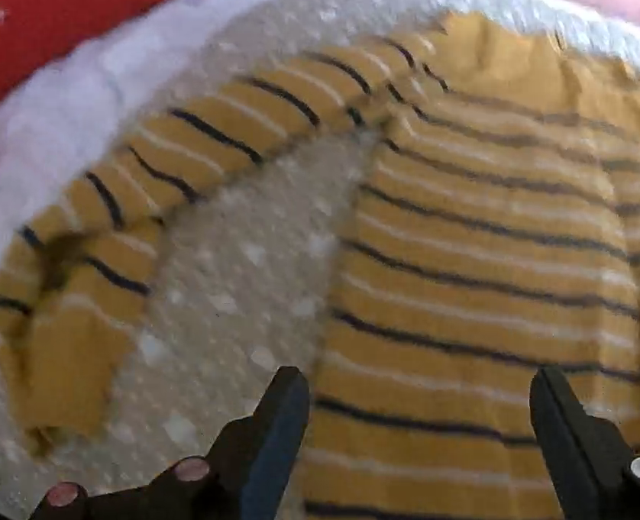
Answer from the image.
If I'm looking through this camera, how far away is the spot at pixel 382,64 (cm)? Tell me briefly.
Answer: About 29.5 cm from the camera.
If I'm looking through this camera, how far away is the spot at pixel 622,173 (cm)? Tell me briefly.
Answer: About 27.9 cm from the camera.
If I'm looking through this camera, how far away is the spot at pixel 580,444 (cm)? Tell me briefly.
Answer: About 7.4 cm from the camera.
